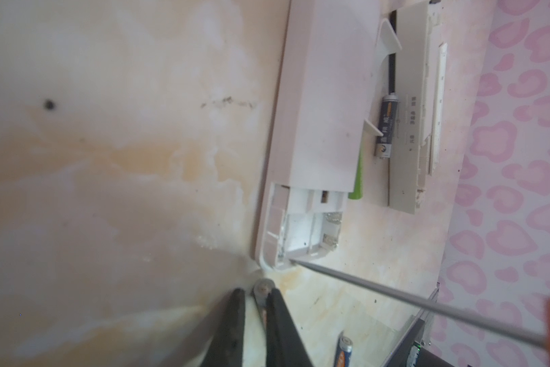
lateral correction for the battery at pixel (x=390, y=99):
right
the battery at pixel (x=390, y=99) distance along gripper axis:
0.105 m
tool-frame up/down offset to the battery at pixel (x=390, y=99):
0.058 m up
